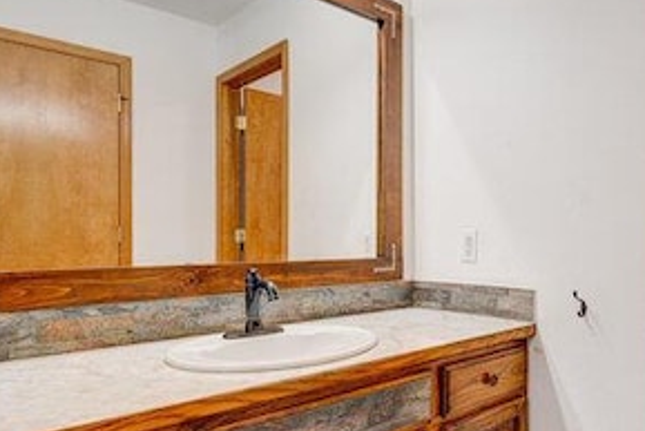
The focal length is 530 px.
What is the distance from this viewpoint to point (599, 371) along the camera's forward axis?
1.38m

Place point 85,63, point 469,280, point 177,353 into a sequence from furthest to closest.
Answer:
point 469,280 > point 85,63 > point 177,353

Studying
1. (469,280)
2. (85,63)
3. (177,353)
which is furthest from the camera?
(469,280)

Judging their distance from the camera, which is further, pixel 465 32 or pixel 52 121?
pixel 465 32

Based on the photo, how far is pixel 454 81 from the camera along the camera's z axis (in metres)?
1.88

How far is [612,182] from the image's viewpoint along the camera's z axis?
1.37 m

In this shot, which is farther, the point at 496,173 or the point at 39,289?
the point at 496,173

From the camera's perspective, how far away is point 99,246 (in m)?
1.48

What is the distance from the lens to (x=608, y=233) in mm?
1374

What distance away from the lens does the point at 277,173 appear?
1.79 m

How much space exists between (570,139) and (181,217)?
1.15m

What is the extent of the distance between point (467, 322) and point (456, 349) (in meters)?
0.28

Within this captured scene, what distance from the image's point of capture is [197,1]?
164cm

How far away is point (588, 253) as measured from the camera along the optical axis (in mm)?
1426

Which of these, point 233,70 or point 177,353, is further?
point 233,70

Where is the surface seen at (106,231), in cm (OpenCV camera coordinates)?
(-51, 4, 149)

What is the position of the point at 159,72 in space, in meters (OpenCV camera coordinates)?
(-0.41, -0.39, 1.60)

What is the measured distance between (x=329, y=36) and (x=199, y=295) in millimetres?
980

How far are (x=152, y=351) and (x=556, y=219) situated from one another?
45.9 inches

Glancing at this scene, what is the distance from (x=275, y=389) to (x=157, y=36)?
1.05 m

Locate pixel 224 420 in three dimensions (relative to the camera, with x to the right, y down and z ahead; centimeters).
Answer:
(-16, 38, 102)

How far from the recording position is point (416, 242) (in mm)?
2033

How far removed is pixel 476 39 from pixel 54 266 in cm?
143
